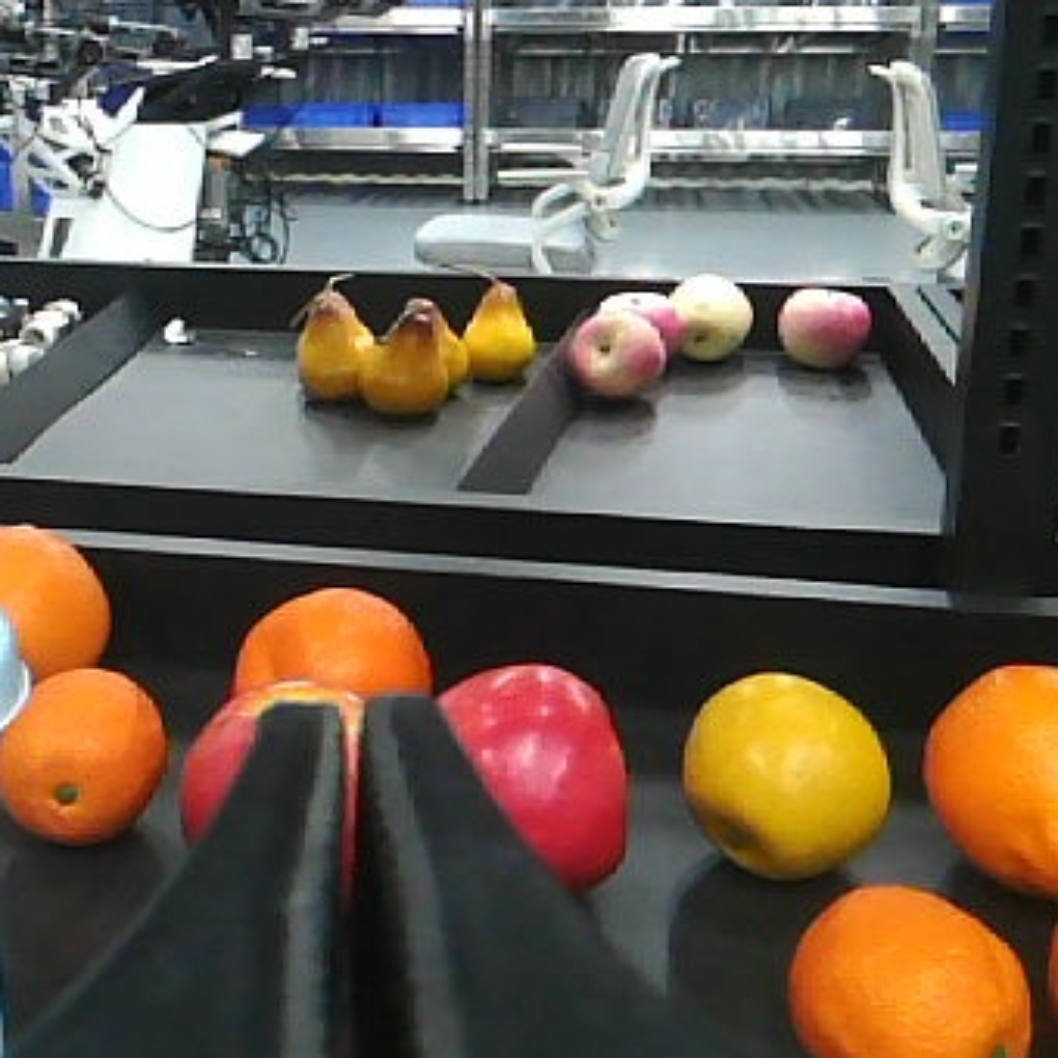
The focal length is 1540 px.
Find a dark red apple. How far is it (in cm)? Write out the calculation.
Pixel: (539, 732)
Edge pixels: (501, 671), (618, 862)
Size in the image = √((618 - 501)² + (862 - 671)²) = 224 px
Actual size ≈ 8.5 cm
Distance from the camera = focal length × actual size / size in the image = 1540 × 8.5 / 224 = 58.4 cm
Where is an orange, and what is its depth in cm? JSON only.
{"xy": [1050, 779], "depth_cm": 59.9}
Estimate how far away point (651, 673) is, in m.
0.794
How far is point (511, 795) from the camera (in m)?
0.586
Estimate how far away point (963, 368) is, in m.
0.771
